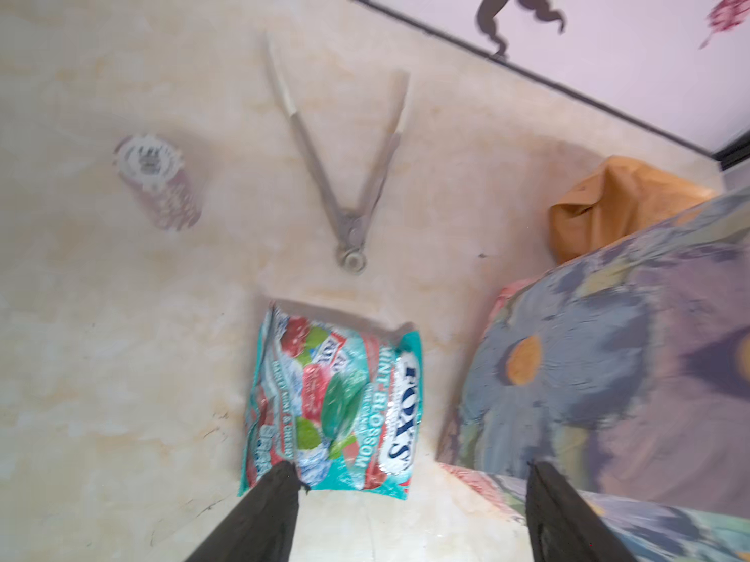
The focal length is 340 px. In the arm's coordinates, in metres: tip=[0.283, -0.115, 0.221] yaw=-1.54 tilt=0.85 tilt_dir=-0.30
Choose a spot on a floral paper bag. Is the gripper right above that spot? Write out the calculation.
Floral paper bag: pixel (654, 368)
Going straight down, the gripper lands at: (320, 439)
Error right in the picture ≈ 0.127 m
Error up in the picture ≈ 0.036 m
Picture right, in the arm's axes = (cos(yaw), sin(yaw)) = (cos(-1.54), sin(-1.54)) = (0.031, -1.000)
Picture up, in the arm's axes = (-sin(yaw), cos(yaw)) = (1.000, 0.031)
Move = error right × picture right + error up × picture up = 0.127 × (0.031, -1.000) + 0.036 × (1.000, 0.031) = (0.040, -0.126) m
Target = tip + move = (0.283, -0.115) + (0.040, -0.126) = (0.323, -0.241) m
Distance to move = √(0.040² + (-0.126)²) = 0.132 m
Lined up (within 0.02 m)? 0.132 ≥ 0.02, so no
